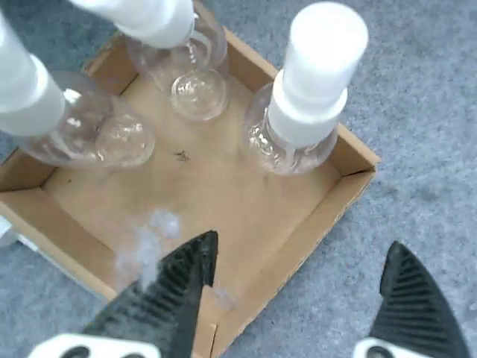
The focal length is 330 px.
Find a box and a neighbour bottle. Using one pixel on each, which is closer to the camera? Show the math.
Box: at (270, 219), depth ≈ 22.3 cm
Neighbour bottle: at (62, 119), depth ≈ 11.9 cm
Compare the depths: 11.9 < 22.3
Closer: neighbour bottle
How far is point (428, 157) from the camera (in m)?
0.23
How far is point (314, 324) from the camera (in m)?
0.23
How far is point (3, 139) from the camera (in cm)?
21.9
